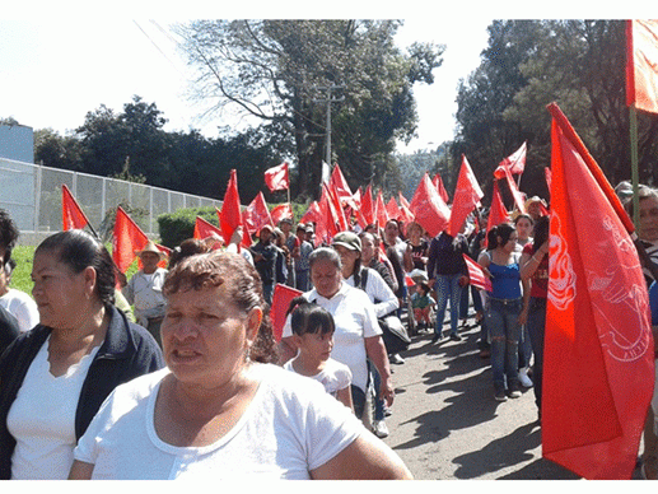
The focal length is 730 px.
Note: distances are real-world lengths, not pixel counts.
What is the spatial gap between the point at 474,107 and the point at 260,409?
4388cm

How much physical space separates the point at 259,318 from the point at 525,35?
111 ft

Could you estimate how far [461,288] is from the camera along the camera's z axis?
33.6ft

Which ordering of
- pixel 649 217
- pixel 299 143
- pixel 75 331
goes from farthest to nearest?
pixel 299 143 → pixel 649 217 → pixel 75 331

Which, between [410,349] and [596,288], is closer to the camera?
[596,288]

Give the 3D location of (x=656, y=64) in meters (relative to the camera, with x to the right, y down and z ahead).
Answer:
(1.67, -0.93, 3.69)

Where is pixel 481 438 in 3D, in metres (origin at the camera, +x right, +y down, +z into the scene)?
(1.20, 1.51, 5.74)

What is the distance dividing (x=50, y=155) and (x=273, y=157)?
12.6 metres

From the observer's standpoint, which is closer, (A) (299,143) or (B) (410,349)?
(B) (410,349)

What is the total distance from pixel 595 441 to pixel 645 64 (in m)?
2.01

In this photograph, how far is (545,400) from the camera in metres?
2.79

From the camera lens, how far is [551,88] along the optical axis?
2719 centimetres

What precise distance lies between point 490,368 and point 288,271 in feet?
17.3

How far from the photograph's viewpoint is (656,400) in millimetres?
3758

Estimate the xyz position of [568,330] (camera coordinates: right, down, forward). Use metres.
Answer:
(0.92, 0.32, 2.80)

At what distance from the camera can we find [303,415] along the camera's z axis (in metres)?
1.86

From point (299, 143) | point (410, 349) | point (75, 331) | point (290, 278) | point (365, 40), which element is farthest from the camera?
point (299, 143)

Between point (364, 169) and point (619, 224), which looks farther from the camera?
point (364, 169)

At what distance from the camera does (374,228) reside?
468 inches

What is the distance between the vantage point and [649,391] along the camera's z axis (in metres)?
2.65

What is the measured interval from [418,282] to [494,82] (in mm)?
33965

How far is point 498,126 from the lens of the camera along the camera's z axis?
139 feet

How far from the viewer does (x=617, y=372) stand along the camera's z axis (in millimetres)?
2675
